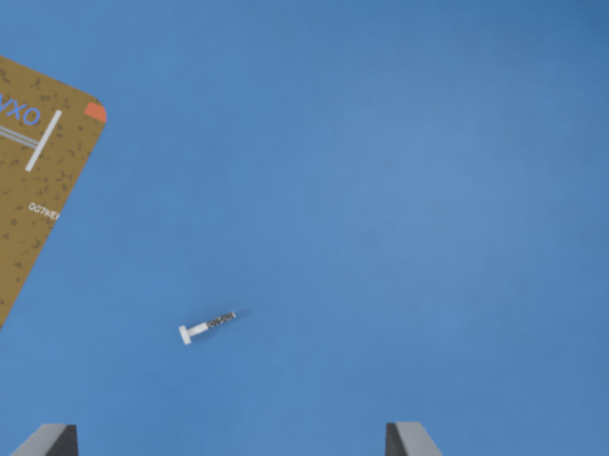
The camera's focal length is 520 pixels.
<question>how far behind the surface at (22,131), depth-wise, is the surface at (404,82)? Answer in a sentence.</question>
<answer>The distance from the camera to the surface at (404,82) exceeds that to the surface at (22,131) by 5.8cm.</answer>
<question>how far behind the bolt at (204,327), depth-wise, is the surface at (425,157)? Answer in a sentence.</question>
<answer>The distance from the camera to the surface at (425,157) exceeds that to the bolt at (204,327) by 5.4cm.</answer>
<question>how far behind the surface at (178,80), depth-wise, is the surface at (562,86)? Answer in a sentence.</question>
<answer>The distance from the camera to the surface at (562,86) exceeds that to the surface at (178,80) by 6.0cm.</answer>
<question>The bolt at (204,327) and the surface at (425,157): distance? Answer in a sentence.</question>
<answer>A straight line from the bolt at (204,327) to the surface at (425,157) would be 16.9cm long.</answer>
